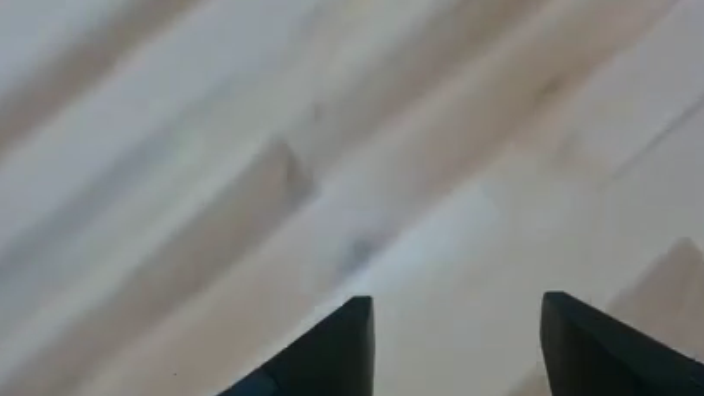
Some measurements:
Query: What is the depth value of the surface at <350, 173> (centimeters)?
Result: roughly 28.2 centimeters
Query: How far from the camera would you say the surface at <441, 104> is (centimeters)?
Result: roughly 28.3 centimeters
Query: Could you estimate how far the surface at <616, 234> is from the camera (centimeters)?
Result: roughly 25.2 centimeters
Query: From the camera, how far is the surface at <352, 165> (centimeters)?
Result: roughly 28.3 centimeters
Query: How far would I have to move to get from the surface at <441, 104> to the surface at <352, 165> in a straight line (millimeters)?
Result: roughly 55 millimeters
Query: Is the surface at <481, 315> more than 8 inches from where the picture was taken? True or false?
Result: true
